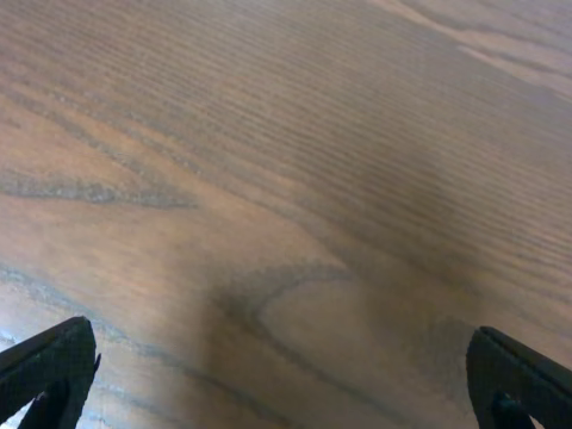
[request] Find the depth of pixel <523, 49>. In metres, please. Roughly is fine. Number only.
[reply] 0.28
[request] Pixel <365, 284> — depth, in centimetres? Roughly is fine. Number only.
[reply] 19
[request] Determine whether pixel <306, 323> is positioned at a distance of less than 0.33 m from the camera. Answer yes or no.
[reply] Yes
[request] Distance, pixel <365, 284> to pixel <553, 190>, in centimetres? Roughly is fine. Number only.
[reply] 14
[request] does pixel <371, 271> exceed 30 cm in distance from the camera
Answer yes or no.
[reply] No
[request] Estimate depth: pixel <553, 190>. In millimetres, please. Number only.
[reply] 238
